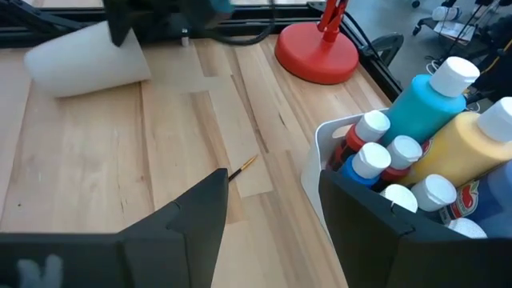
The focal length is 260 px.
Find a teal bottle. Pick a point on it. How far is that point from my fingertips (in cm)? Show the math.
Where the fingertips would meet: pixel (279, 189), depth ~ 10.9 cm
Teal bottle: pixel (429, 103), depth ~ 22.3 cm
Forward = object depth - fingertip depth = 22.3 - 10.9 = 11.4 cm
Right of the fingertips ~ 14.2 cm
Down from the fingertips ~ -5.5 cm
Straight-line distance = sqrt(forward**2 + right**2 + down**2) = sqrt(11.4**2 + 14.2**2 + (-5.5)**2) = 19.0 cm
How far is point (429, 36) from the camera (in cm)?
233.0
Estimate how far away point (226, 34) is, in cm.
46.6
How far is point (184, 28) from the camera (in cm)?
42.4
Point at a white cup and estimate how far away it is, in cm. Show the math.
Position in the image: (77, 64)
Edge pixels: (29, 73), (139, 47)
Span in pixels = sqrt((139 - 29)**2 + (73 - 47)**2) = 113 px
Physical span ~ 13.0 cm
Distance from the camera = focal length * physical span / span in pixels = 260 * 13.0 / 113 = 29.9 cm
